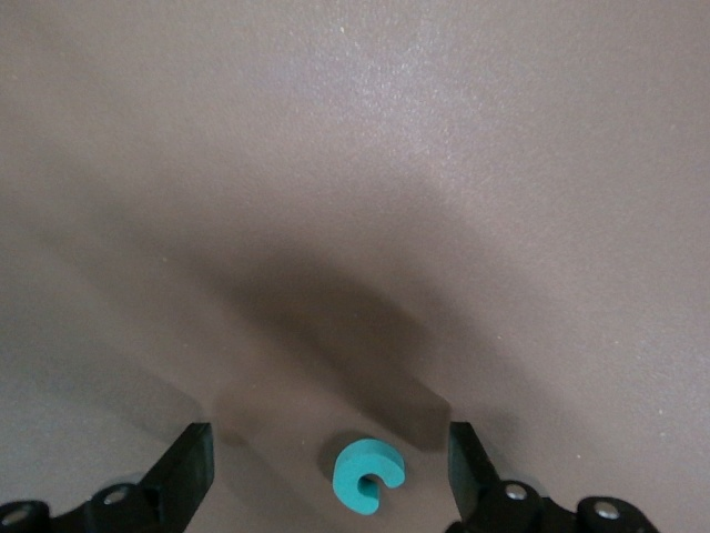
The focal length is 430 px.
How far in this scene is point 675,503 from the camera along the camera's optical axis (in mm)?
155

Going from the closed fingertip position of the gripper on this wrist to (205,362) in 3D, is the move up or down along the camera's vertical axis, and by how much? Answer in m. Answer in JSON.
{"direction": "up", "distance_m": 0.031}

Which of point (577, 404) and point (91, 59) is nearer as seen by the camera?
point (91, 59)

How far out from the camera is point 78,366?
147mm

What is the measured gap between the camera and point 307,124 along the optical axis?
129 millimetres

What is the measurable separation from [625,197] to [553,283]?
3.4 centimetres

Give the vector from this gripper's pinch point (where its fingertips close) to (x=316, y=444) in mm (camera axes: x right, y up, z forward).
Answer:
(-4, 1, -12)

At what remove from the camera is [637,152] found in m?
0.129

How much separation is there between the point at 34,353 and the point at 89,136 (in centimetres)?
7.7

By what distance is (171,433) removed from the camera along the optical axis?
0.152 meters

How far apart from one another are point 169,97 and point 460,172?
90 mm

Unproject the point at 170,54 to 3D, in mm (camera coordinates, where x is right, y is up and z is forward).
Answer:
(-55, 63, 125)

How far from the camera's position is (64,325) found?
0.144 m

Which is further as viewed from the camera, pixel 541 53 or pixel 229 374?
pixel 229 374

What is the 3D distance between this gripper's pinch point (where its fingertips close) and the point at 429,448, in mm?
38

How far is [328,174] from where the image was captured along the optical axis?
13.2 cm

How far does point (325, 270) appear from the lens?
0.454 feet

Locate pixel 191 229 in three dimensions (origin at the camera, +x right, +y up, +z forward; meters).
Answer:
(-0.053, 0.013, 0.136)

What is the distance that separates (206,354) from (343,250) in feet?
0.193

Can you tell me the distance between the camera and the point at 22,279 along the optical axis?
140 millimetres

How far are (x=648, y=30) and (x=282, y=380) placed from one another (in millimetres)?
153

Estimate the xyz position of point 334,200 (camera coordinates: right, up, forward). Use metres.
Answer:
(-0.007, 0.022, 0.133)

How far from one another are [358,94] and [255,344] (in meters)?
0.086

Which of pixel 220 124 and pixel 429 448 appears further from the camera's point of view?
pixel 429 448

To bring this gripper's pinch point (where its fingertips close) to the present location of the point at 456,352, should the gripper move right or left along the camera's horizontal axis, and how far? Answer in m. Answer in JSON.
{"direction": "right", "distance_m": 0.043}
